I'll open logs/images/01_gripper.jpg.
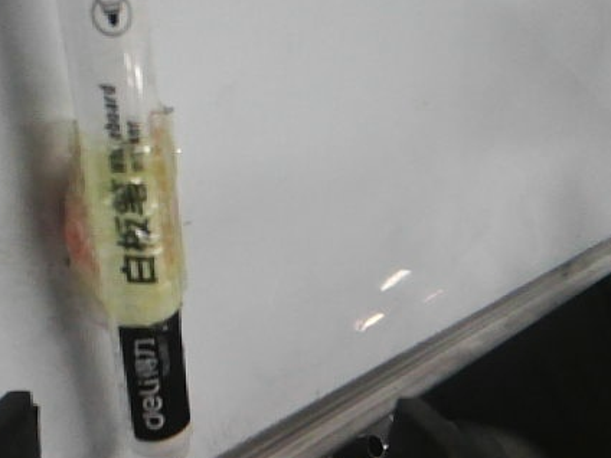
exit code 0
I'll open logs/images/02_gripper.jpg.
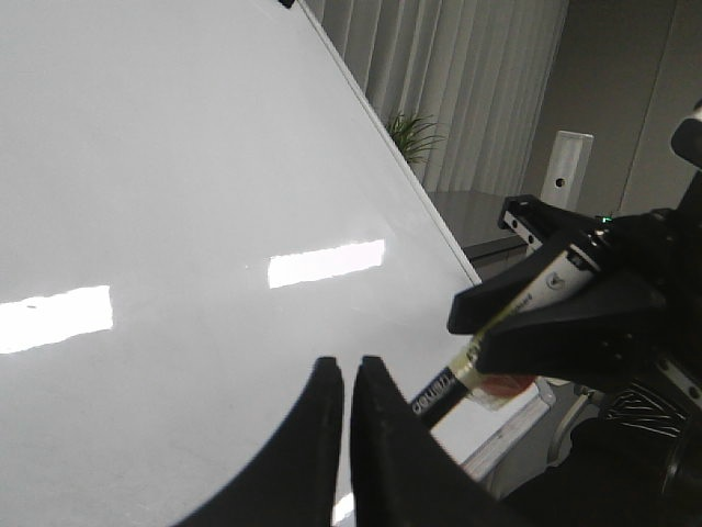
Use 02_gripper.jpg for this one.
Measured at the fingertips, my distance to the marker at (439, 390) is 120 millimetres.
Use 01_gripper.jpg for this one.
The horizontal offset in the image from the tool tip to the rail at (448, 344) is 93 millimetres to the right.
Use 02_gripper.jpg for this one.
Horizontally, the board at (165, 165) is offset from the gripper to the left.
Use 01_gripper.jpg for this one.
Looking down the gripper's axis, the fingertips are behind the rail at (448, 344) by 151 millimetres.
